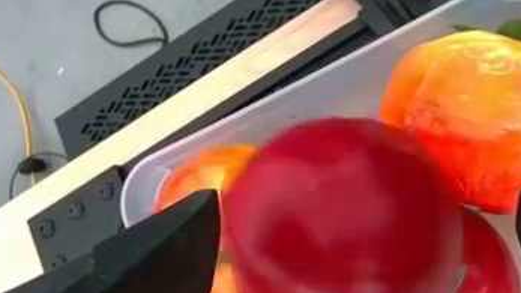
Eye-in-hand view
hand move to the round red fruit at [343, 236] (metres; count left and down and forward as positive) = [+0.006, +0.004, -0.003]
